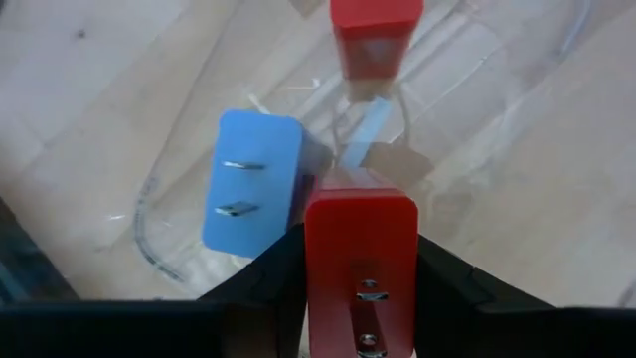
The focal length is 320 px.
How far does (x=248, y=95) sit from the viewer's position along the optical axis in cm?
15.9

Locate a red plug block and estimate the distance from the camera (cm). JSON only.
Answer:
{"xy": [360, 261], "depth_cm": 7.7}

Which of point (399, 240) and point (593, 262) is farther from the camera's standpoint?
point (593, 262)

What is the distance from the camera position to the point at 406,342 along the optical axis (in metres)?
0.081

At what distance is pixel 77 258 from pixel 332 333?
0.164 m

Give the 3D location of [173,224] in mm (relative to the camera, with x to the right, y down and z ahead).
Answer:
(-76, 22, 166)

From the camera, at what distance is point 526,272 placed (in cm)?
14.8

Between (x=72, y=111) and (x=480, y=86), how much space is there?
20.7cm

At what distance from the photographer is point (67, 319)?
0.117 ft

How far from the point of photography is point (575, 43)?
0.142 m

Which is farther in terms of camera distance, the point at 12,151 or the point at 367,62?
the point at 12,151

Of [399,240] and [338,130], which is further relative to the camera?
[338,130]

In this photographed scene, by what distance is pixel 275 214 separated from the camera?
98 mm

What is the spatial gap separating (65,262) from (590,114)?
0.894 ft

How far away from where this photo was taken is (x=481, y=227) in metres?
0.149

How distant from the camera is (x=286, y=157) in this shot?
9.8cm

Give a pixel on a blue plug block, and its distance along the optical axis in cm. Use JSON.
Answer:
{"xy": [251, 194], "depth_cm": 9.9}

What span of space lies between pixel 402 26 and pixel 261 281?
0.276ft

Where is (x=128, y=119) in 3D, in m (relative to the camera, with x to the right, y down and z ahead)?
(-0.100, -0.033, 0.166)
